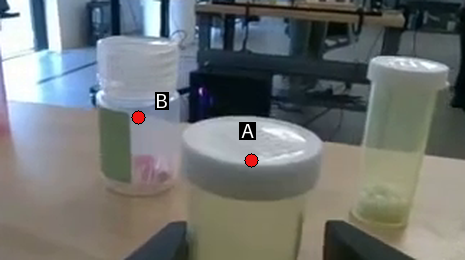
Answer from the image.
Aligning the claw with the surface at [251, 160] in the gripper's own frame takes 5 millimetres left and 28 millimetres up.
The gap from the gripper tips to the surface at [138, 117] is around 92 millimetres.
